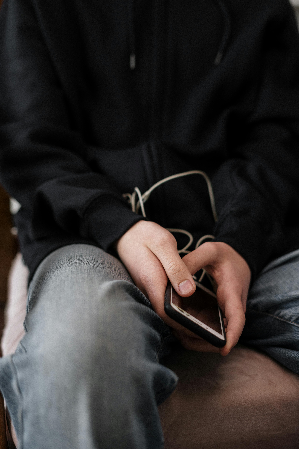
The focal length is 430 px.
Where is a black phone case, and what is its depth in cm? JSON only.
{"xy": [193, 324], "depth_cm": 36.1}
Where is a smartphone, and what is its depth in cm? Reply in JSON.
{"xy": [197, 313], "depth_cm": 42.7}
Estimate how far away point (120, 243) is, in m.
0.457
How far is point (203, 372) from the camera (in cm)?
42.7
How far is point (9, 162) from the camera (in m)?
0.535
